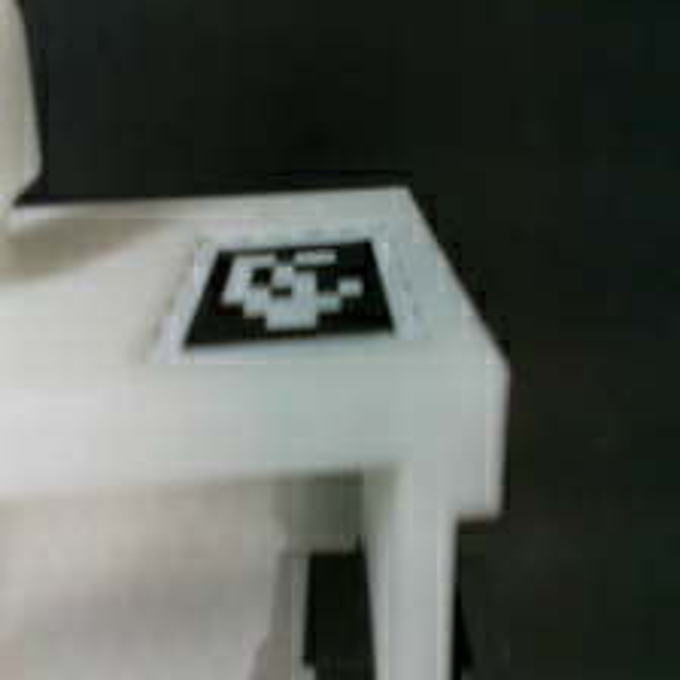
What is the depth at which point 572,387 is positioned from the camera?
141 millimetres

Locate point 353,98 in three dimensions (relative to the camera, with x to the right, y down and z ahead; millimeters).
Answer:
(2, -34, 122)

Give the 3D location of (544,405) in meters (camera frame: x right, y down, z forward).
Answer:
(0.059, 0.012, 0.142)

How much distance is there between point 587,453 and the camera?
0.146 meters

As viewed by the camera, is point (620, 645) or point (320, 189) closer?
point (320, 189)

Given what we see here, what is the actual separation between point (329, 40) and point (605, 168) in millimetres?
76

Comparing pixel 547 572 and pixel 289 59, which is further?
pixel 547 572

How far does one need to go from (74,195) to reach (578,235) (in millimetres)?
134

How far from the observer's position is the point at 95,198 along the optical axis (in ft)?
0.409

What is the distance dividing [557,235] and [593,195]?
1.1 cm

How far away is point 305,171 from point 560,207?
0.069 meters

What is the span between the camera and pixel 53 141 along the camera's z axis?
12.1 cm

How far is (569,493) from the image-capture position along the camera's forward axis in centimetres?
14.8

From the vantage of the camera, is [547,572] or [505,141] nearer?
[505,141]

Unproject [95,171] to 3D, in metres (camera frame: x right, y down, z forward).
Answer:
(-0.064, -0.024, 0.123)

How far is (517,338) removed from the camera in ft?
0.450

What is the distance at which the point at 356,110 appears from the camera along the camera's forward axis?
0.123 m

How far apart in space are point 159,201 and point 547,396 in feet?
0.369

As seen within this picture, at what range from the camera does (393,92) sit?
122mm

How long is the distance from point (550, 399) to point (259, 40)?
99 millimetres

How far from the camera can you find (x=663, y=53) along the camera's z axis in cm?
12.3
